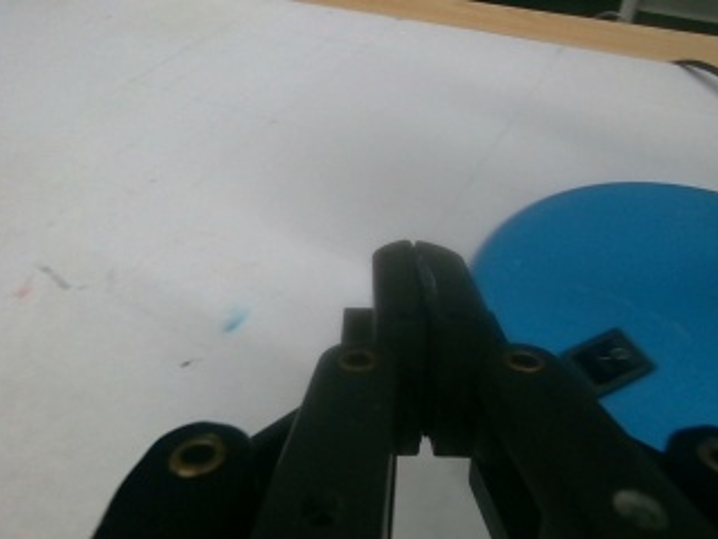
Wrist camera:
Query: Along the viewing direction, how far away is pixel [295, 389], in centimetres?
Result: 16.2 centimetres.
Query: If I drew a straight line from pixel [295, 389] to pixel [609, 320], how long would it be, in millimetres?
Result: 100 millimetres.
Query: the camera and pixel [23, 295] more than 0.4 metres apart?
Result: No.
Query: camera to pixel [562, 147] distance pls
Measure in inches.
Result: 9.4 inches.
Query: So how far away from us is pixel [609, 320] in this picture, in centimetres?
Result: 13.9 centimetres.
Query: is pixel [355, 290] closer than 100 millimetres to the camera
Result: No.
